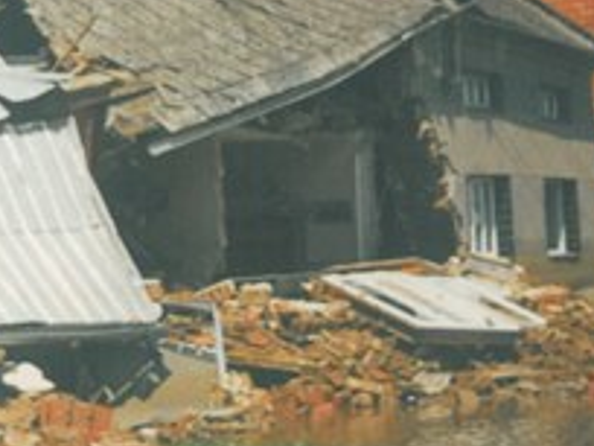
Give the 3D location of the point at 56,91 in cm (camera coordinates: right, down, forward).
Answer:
(-251, -138, 1483)

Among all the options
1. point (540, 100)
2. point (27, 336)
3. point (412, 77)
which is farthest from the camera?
point (540, 100)

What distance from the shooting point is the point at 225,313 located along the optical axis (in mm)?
16195

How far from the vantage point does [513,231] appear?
80.1 feet

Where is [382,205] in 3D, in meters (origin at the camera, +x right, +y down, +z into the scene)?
(1.28, -0.28, 22.34)

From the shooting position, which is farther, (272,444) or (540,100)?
(540,100)

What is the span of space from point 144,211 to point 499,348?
4676 millimetres

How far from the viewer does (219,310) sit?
15.9 metres

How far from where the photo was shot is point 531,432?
44.8 feet

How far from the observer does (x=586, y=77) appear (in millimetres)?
27683

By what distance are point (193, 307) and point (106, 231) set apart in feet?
6.10

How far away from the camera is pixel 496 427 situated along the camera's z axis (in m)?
14.2

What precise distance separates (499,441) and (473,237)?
10587 millimetres

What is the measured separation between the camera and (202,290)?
1740 centimetres

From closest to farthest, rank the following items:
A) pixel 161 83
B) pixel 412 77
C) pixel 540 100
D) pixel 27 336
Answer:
pixel 27 336 < pixel 161 83 < pixel 412 77 < pixel 540 100

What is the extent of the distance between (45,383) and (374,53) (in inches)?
338

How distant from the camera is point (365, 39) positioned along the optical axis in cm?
1953

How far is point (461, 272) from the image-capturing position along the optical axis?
20828 millimetres

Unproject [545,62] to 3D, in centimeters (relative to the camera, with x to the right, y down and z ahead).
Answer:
(434, -285, 2617)

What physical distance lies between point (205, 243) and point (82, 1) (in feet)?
11.4

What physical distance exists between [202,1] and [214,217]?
342 centimetres

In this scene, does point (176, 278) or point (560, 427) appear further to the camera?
point (176, 278)
